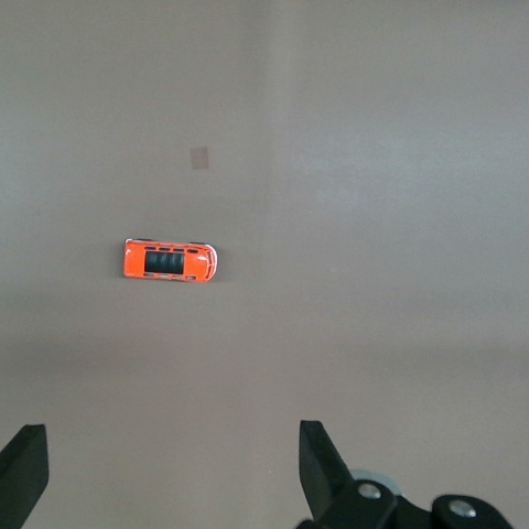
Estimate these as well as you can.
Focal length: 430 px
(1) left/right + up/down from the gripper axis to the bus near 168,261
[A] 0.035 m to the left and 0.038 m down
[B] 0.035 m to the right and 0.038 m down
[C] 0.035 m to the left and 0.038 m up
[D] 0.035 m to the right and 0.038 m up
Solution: C
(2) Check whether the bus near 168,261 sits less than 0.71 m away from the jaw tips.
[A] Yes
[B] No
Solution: A
